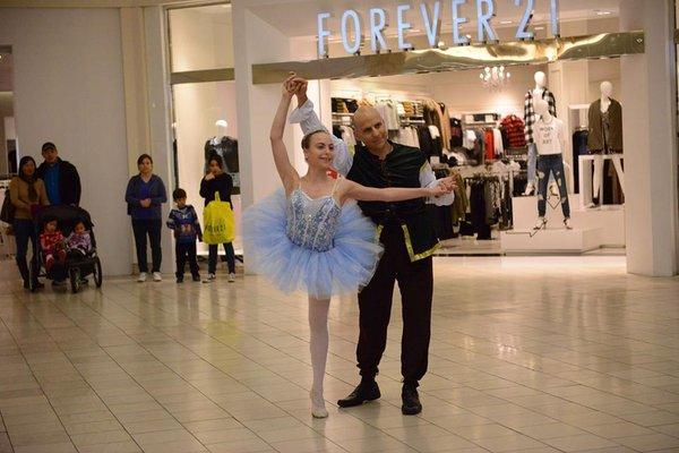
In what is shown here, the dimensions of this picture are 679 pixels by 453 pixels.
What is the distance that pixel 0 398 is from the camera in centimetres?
730

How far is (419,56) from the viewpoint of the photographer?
542 inches

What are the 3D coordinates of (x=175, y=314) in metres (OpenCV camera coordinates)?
(-1.49, 0.80, 11.35)

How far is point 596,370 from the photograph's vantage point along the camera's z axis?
7.36 metres

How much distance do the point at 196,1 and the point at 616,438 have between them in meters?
11.1

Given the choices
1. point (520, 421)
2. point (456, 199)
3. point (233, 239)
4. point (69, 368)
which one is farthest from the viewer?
point (456, 199)

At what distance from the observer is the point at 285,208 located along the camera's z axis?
635cm

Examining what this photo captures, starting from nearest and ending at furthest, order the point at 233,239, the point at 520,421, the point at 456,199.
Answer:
the point at 520,421
the point at 233,239
the point at 456,199

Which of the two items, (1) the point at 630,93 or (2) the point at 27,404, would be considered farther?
(1) the point at 630,93

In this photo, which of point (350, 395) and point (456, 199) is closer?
point (350, 395)

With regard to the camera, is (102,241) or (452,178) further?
(102,241)

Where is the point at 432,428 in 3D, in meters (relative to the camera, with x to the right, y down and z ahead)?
(0.45, 0.97, 5.94)

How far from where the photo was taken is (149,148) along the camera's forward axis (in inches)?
626

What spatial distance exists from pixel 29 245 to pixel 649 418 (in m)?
12.4

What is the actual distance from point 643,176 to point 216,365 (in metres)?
6.52

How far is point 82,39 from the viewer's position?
1598 cm

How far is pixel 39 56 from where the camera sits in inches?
627

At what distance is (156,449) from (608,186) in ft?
42.9

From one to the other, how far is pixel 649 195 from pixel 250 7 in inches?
200

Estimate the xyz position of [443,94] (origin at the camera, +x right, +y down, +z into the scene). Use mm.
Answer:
(1907, -2428, 22875)

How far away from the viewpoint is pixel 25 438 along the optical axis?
6.10 m

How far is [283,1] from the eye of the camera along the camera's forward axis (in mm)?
14250

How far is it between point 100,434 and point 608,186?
12.8m
